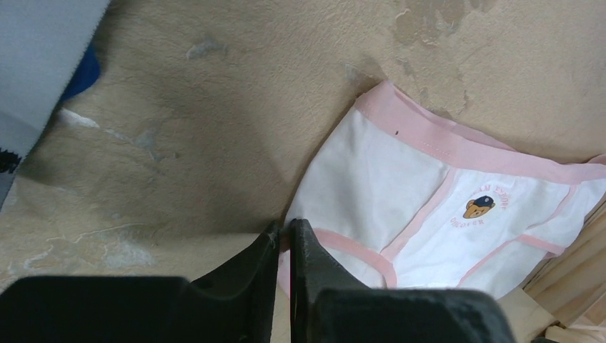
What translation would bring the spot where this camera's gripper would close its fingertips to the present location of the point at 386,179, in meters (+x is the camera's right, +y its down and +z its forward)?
(0.050, -0.023, 0.015)

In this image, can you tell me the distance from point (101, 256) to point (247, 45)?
0.100 m

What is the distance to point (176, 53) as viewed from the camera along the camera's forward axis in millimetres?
98

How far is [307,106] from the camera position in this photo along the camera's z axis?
0.126 meters

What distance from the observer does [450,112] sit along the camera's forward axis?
0.160 m

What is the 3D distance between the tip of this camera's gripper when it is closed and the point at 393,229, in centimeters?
7.2

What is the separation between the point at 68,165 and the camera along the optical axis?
0.101 m

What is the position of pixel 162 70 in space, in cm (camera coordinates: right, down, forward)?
(-4.7, -3.4, 9.9)

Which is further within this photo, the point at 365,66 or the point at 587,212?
the point at 587,212

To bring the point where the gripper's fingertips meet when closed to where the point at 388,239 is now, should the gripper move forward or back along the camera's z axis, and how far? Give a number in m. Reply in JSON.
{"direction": "forward", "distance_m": 0.041}

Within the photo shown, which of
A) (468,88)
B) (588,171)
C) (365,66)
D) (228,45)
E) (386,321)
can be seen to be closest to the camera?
(386,321)

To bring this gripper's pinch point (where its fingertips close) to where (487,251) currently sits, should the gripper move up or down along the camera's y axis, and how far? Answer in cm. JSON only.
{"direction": "down", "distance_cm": 3.9}

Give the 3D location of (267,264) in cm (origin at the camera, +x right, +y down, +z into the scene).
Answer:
(-1.2, 2.7, 9.1)

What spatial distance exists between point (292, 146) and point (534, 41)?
5.55 inches

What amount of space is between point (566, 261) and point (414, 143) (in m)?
0.294

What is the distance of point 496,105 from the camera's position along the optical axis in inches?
6.79

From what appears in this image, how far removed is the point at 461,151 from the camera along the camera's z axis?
176mm

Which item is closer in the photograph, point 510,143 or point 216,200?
point 216,200

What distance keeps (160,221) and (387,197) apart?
114mm

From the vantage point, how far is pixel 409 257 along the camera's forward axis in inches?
8.34

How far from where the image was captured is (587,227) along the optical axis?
1.038 ft

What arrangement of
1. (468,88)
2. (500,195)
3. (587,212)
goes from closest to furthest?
(468,88)
(500,195)
(587,212)

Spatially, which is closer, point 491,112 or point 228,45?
point 228,45

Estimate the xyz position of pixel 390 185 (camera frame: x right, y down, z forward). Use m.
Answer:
(0.045, 0.006, 0.166)

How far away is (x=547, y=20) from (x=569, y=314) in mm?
302

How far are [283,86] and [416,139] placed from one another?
0.254 ft

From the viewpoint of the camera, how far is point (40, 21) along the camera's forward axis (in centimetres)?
6.6
